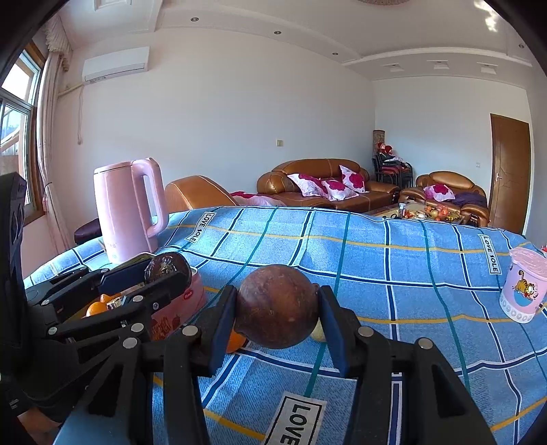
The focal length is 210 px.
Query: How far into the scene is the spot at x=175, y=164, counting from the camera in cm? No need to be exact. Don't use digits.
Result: two hundred four centimetres
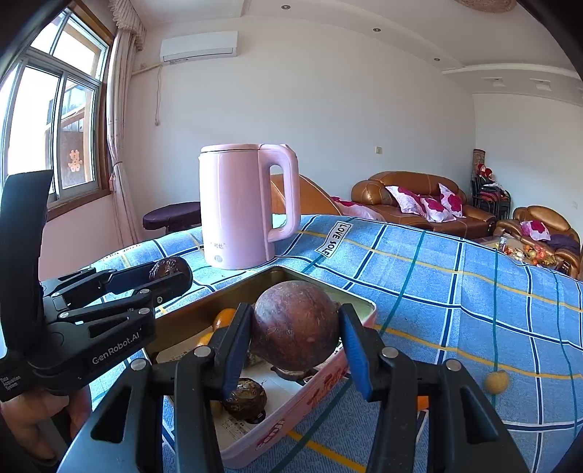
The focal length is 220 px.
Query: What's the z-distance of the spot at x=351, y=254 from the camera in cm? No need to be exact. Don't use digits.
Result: thirty-eight centimetres
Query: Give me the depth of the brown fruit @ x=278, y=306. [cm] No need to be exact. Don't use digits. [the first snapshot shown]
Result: ten centimetres
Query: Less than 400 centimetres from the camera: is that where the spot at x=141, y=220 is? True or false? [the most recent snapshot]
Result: true
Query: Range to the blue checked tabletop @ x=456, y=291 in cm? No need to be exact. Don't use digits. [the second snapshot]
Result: twenty-seven centimetres
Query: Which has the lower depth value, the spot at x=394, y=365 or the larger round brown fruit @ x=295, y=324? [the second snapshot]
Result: the spot at x=394, y=365
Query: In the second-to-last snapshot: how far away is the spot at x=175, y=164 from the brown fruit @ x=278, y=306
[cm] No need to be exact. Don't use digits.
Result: two hundred thirty-nine centimetres
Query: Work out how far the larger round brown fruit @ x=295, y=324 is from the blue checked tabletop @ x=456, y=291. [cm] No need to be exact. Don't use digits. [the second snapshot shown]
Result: thirty centimetres
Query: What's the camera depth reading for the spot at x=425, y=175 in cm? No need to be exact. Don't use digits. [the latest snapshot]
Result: two hundred fifty-three centimetres
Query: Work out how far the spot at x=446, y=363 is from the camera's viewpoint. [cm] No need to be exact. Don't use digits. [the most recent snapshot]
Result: six centimetres
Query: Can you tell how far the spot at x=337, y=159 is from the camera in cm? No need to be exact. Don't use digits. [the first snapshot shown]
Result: three hundred ten centimetres
